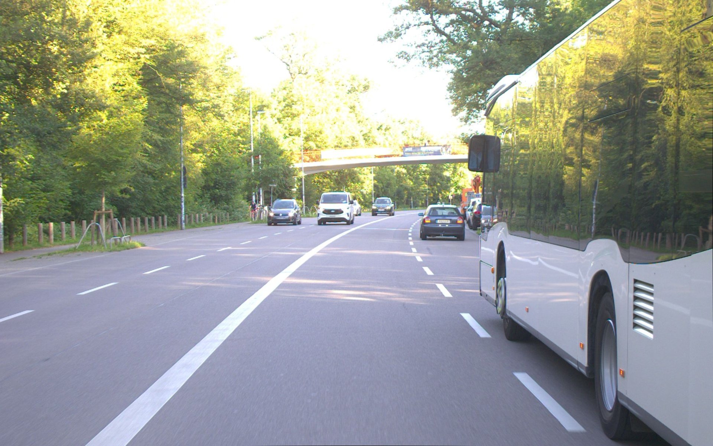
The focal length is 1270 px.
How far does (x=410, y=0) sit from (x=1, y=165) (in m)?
31.1

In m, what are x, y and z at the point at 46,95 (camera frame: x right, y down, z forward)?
(-9.20, -3.64, 37.99)

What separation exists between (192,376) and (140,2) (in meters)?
54.7

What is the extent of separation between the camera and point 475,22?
51.2m

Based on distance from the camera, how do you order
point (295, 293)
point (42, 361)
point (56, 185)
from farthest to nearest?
1. point (56, 185)
2. point (295, 293)
3. point (42, 361)

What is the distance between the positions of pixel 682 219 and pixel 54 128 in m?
31.4

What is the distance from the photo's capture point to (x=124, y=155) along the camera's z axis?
4035 centimetres

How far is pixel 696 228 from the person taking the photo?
609 cm

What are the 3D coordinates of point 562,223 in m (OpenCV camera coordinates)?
(1.77, 0.04, 10.81)

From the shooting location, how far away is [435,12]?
60.7 m

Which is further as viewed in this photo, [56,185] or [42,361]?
[56,185]

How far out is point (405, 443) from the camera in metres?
8.07

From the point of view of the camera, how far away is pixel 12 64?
3767 cm

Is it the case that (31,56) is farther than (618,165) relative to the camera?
Yes

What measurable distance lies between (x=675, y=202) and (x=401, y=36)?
49601 mm

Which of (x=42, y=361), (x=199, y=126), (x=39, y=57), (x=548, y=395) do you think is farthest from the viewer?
(x=199, y=126)

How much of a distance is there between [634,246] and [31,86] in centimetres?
3372

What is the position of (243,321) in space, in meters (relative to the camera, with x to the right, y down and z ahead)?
(-1.39, 1.28, 15.99)

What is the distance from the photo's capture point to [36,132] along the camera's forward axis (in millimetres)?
35806

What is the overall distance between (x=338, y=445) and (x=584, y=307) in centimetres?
229

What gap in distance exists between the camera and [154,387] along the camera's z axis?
34.3 ft

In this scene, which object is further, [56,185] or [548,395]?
[56,185]

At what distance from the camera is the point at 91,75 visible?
37749 mm
